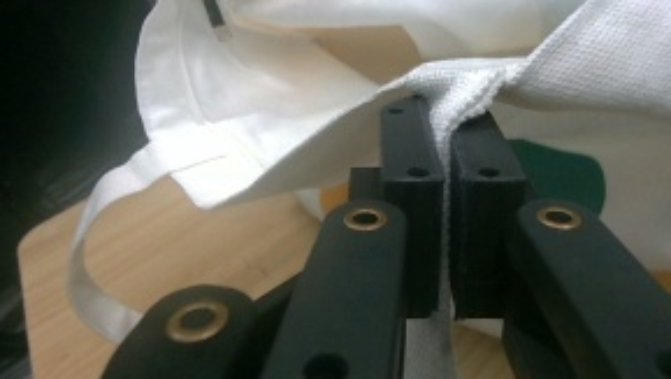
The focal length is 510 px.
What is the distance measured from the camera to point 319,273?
0.220 feet

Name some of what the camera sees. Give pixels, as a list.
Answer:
- loose white handle strap (82, 270)

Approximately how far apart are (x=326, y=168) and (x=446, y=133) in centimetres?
7.5

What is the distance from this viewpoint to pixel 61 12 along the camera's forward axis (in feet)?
4.770

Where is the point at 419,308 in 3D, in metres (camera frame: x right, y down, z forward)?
(0.015, 0.021, 0.091)

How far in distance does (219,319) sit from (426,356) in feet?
0.167

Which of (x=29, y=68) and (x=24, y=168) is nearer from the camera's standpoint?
(x=29, y=68)

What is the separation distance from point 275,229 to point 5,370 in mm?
1202

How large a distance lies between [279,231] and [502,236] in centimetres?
33.6

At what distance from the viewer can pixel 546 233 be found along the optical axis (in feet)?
0.231

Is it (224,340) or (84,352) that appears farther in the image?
(84,352)

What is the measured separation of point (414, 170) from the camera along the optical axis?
8.7 cm

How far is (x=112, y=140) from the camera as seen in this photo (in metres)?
1.748

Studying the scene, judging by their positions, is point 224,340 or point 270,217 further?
point 270,217

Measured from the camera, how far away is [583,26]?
102 mm

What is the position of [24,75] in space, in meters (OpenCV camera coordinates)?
(-0.924, -0.345, 1.606)

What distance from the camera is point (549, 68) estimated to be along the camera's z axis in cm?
10.5

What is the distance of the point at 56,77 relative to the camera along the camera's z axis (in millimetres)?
1593
